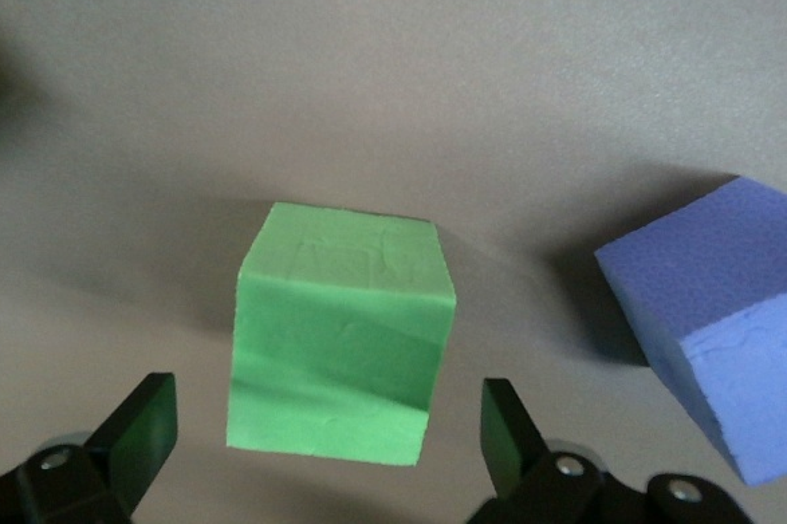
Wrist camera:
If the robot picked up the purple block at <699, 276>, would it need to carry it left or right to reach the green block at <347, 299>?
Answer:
left
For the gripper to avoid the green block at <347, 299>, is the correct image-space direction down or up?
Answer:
down
